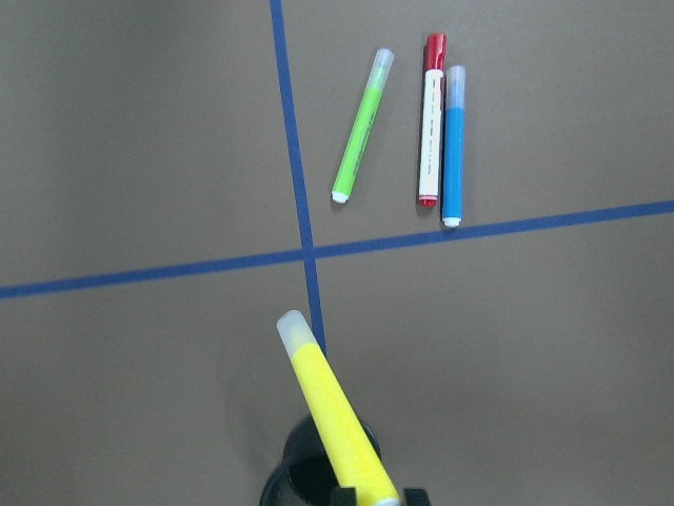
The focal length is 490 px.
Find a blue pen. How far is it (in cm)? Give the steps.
Location: (453, 187)
Edge pixels: (451, 227), (455, 67)
Span in pixels = √((455 - 451)² + (227 - 67)²) = 160 px
Real span ≈ 13.6 cm
Distance from the camera = focal length · real span / span in pixels = 490 · 13.6 / 160 = 41.6 cm
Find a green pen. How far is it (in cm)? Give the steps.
Location: (350, 166)
Edge pixels: (338, 201), (387, 50)
Span in pixels = √((387 - 338)² + (201 - 50)²) = 159 px
Real span ≈ 13.7 cm
Distance from the camera = focal length · real span / span in pixels = 490 · 13.7 / 159 = 42.2 cm
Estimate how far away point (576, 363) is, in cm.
40.9
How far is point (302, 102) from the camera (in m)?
0.426
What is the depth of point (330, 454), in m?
0.182
